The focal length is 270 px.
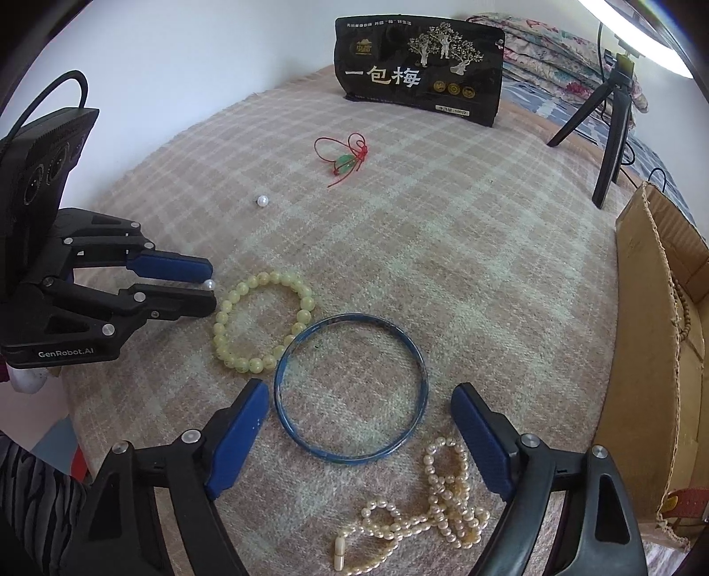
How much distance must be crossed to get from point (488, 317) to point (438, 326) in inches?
1.15

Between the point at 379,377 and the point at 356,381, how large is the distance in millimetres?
10

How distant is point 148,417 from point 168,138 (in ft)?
1.575

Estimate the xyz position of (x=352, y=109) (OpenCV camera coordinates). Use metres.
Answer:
(-0.006, -0.263, 0.291)

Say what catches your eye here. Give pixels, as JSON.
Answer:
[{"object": "black tripod", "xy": [612, 133]}, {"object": "open cardboard box", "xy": [656, 310]}, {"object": "blue bangle", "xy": [355, 459]}, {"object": "pearl necklace", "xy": [439, 501]}]

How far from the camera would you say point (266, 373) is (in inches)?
4.94

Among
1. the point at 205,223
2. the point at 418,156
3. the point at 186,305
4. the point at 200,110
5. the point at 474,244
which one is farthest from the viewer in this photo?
the point at 200,110

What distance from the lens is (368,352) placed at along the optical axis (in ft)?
0.416

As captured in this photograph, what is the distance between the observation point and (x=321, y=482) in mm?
98

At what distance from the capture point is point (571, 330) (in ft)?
0.399

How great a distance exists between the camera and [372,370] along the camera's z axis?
0.122 m

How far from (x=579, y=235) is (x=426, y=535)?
230 millimetres

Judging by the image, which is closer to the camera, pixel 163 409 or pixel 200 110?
pixel 163 409

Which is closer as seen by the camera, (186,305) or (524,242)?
(186,305)

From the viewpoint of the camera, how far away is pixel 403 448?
10.4 centimetres

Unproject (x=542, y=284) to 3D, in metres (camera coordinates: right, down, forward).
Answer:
(0.114, -0.015, 0.139)

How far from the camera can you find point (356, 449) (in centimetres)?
10.5

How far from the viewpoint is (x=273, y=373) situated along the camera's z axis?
0.125m
